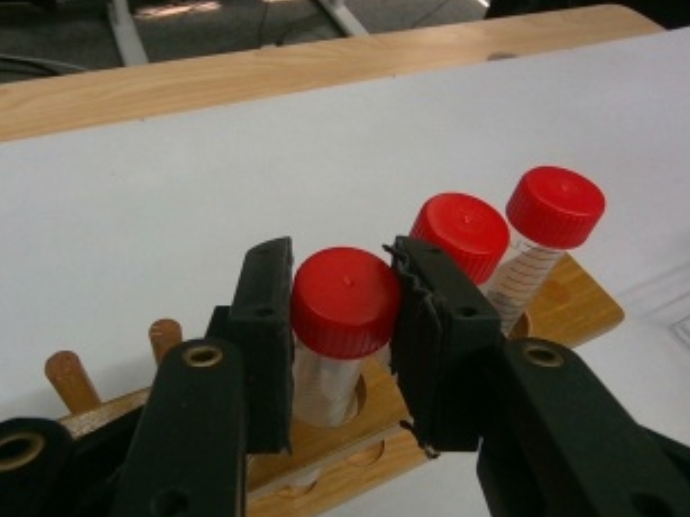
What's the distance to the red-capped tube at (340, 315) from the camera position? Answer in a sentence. The camera is 8.3 centimeters from the red-capped tube at (340, 315).
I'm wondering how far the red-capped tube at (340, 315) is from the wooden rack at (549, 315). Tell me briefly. About 10.3 centimeters, straight-line.
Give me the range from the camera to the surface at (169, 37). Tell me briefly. About 150.8 centimeters from the camera.
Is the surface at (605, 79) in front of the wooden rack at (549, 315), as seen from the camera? No.
